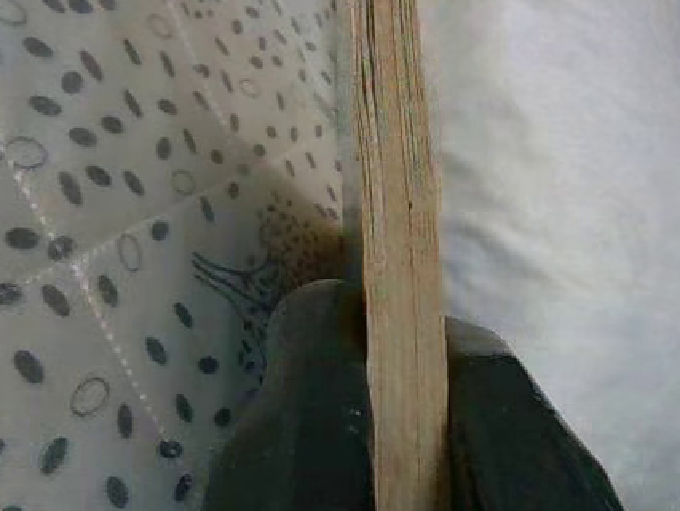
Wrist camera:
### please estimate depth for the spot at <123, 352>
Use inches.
Approx. 6.3 in

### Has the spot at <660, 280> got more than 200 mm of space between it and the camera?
Yes

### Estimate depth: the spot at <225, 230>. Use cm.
Approx. 21.6 cm

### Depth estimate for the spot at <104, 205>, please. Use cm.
Approx. 17.1 cm

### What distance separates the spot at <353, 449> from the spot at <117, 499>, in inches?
Approx. 4.2 in

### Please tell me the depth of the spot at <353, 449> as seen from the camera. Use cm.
Approx. 5.9 cm

